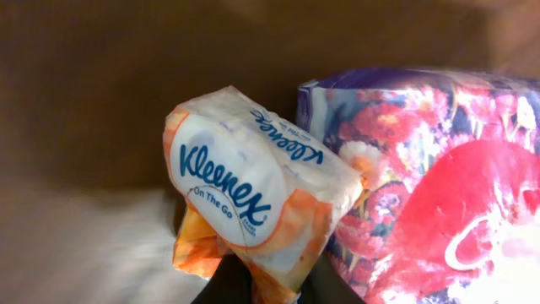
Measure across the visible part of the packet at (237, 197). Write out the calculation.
Real span ~ 6.1 cm
Edge pixels: (192, 272), (284, 121)
Apparent span = sqrt((284 - 192)**2 + (272 - 121)**2) = 177 px
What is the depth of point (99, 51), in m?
0.089
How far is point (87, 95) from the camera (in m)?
0.091
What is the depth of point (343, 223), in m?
0.082
